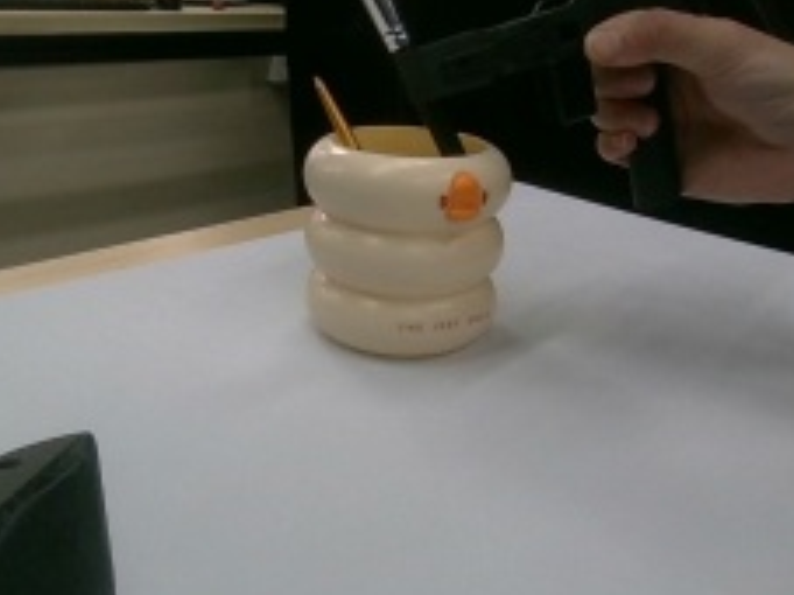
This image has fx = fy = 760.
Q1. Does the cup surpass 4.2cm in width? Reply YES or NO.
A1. YES

